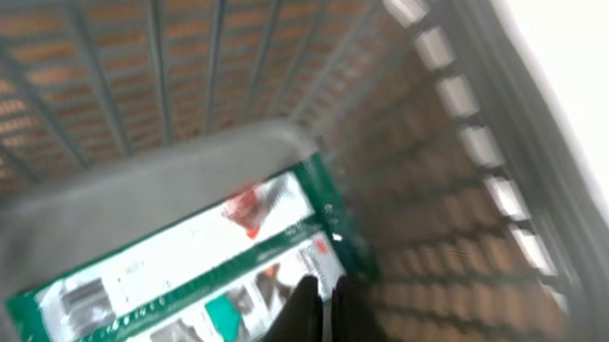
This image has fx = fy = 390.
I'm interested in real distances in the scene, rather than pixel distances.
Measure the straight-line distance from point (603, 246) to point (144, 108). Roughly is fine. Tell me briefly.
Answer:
About 311 mm, straight-line.
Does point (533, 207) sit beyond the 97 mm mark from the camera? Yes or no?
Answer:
Yes
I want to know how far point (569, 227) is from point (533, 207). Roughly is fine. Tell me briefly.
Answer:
Just about 21 mm.
